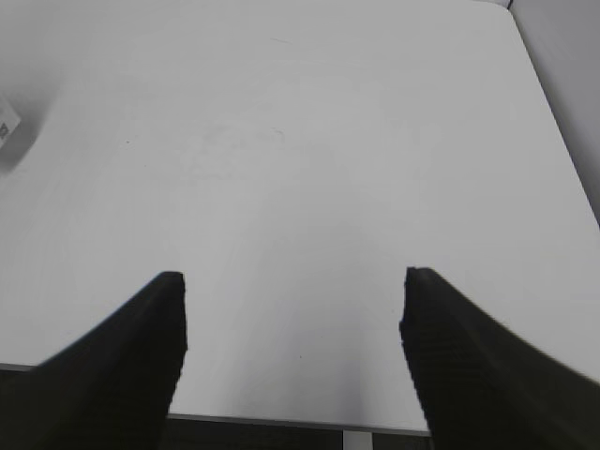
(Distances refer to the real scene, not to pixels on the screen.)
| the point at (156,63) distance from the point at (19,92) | 14.4 cm |
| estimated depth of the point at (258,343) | 34.9 cm |
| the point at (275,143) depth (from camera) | 47.5 cm |
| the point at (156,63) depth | 53.5 cm |
